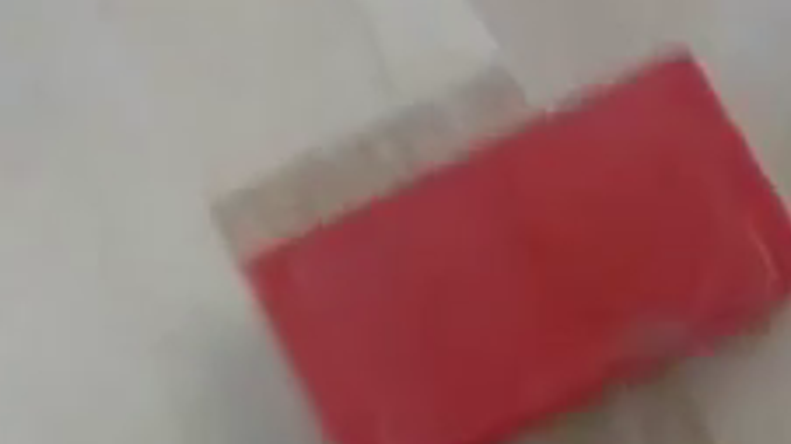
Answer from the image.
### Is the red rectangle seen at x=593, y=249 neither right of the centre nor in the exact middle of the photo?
no

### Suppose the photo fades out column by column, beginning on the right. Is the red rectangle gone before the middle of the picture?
yes

